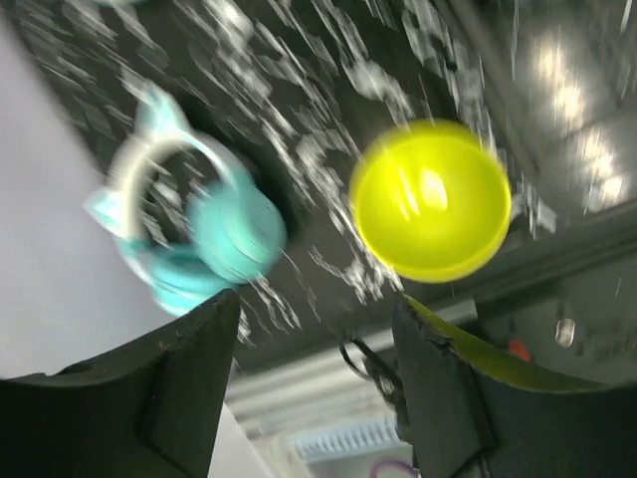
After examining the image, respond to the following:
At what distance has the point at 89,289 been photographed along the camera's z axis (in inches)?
16.23

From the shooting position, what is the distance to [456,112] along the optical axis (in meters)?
0.304

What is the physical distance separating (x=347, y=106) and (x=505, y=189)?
5.78 inches

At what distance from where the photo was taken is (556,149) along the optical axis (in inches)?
11.45

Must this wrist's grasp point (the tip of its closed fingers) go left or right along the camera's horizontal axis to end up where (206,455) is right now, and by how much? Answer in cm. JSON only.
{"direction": "left", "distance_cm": 3.0}

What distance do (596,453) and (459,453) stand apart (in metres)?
0.037

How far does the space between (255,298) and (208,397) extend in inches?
12.97

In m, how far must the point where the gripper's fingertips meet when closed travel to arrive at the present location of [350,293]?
0.248

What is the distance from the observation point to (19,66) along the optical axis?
42.6cm

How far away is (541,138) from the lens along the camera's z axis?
29.2 cm

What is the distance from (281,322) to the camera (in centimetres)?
43.4

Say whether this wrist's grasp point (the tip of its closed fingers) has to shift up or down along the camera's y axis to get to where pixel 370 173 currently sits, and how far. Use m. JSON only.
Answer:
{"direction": "up", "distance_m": 0.072}

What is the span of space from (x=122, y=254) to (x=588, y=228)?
475mm

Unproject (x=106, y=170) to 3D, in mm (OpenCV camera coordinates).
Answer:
(-243, -82, 438)

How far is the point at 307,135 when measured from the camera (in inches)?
13.77

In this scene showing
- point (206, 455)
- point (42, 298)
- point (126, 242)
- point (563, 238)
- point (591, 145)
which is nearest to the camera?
point (206, 455)

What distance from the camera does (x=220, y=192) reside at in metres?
0.333

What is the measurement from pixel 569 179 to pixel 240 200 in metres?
0.263

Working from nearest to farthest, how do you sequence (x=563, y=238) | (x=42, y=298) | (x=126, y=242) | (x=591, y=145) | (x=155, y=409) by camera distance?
1. (x=155, y=409)
2. (x=591, y=145)
3. (x=563, y=238)
4. (x=42, y=298)
5. (x=126, y=242)

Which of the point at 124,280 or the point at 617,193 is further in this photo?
the point at 124,280

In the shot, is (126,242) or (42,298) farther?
(126,242)

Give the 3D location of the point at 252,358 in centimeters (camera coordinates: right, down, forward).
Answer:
(-8.3, 14.2, 47.3)

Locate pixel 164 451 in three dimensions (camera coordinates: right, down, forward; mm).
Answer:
(-32, 43, 79)

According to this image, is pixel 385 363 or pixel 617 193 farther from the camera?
pixel 385 363

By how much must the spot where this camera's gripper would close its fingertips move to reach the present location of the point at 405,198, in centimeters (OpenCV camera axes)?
(7.0, -5.5, 16.2)

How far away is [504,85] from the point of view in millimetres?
287

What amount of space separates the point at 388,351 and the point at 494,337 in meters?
0.102
